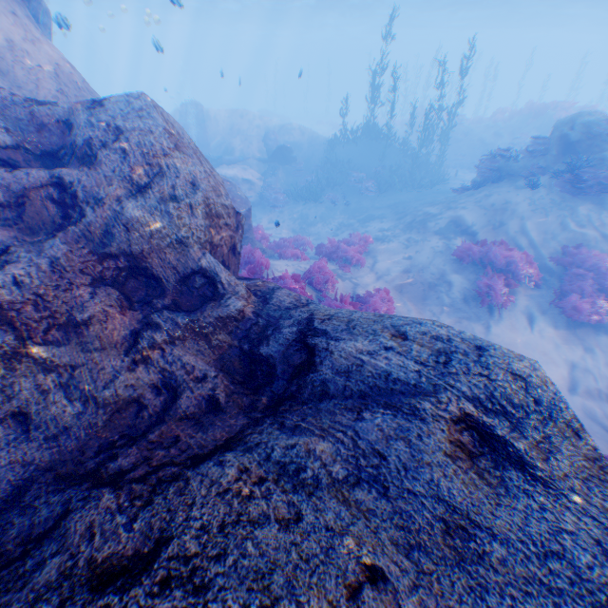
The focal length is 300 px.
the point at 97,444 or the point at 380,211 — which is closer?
the point at 97,444

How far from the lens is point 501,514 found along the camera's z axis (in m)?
2.27

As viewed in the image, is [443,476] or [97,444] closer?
[443,476]

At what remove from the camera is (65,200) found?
429cm

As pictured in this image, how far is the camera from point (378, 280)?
440 inches

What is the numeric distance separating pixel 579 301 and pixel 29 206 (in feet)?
42.1

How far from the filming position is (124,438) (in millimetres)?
3096

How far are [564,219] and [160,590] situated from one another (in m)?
14.5

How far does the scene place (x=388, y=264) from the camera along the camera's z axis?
1189 cm

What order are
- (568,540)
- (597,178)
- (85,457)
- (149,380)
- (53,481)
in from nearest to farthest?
(568,540) < (53,481) < (85,457) < (149,380) < (597,178)

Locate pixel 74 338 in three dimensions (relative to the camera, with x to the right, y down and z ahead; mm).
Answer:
(-2697, 408, 3574)

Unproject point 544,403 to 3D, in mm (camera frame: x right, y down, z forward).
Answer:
(2200, 907, 2777)

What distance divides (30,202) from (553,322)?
1239cm

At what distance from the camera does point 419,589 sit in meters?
1.89

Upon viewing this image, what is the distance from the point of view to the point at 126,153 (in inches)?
184

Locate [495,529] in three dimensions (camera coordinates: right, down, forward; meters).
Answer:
(1.39, 1.64, 2.21)

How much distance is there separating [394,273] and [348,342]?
341 inches

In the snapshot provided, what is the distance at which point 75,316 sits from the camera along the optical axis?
361cm

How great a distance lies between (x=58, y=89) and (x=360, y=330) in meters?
10.4

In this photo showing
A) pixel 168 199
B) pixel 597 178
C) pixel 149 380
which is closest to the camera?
pixel 149 380

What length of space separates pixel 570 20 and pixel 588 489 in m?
67.1

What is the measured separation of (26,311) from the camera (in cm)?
333

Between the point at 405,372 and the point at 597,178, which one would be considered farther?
the point at 597,178
